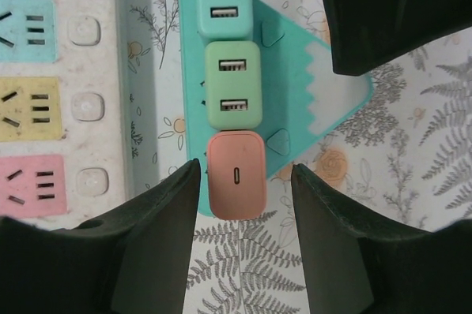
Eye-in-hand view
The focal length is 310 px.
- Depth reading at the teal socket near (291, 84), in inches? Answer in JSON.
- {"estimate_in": 7.5}
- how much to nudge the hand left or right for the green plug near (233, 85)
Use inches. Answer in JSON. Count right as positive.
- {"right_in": -0.2}
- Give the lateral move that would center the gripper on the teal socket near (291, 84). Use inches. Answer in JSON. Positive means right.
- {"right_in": 1.1}
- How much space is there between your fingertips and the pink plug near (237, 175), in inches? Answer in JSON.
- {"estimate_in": 0.2}
